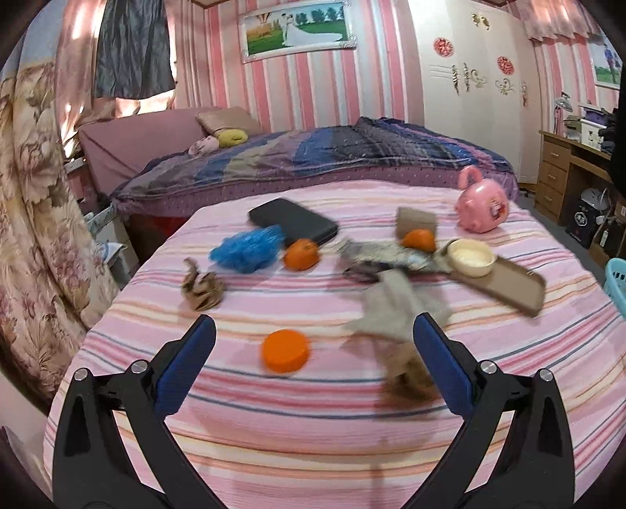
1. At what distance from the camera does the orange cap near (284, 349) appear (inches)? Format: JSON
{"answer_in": 7.0}
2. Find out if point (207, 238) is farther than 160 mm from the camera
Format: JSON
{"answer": true}
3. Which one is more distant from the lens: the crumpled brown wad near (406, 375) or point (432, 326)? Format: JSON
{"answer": "crumpled brown wad near (406, 375)"}
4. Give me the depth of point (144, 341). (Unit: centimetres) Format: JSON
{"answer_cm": 19.5}
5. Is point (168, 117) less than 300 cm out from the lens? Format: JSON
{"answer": true}
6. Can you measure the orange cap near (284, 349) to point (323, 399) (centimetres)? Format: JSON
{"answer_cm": 5.1}
